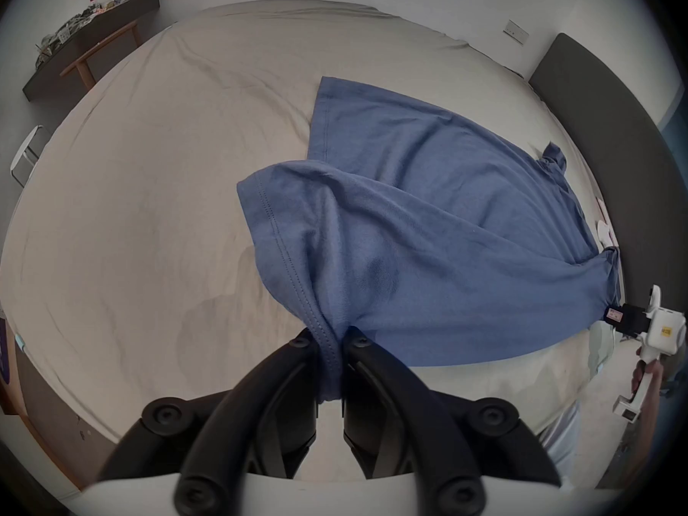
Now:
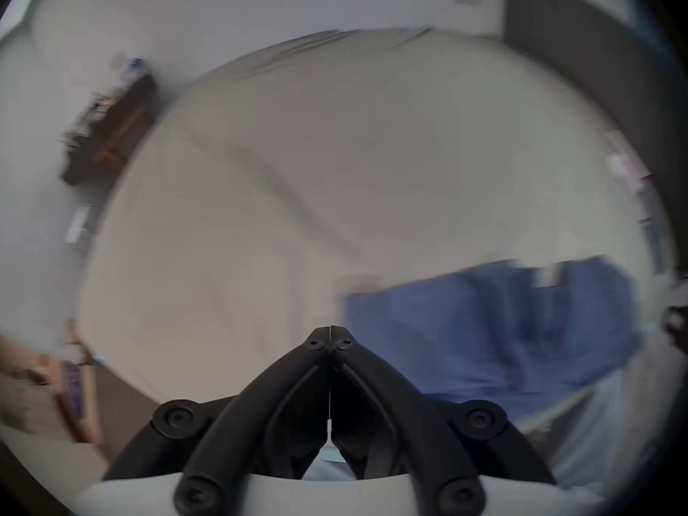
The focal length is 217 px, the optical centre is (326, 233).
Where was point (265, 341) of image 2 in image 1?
hidden
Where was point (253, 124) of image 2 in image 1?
[274, 62]
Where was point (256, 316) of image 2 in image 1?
[264, 352]
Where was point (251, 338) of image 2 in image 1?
hidden
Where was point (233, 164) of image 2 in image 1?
[240, 99]
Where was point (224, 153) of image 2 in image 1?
[228, 83]
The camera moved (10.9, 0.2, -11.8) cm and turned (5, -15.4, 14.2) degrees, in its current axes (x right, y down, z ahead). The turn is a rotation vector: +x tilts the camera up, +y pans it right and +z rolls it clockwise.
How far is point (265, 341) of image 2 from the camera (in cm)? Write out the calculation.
In image 1: hidden, so can't triangulate
Depth by eye ~ 24.3 cm
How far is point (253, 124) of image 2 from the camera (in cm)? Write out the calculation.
In image 1: (274, 62)
Lens distortion: too large to triangulate
Depth by eye ~ 50.2 cm
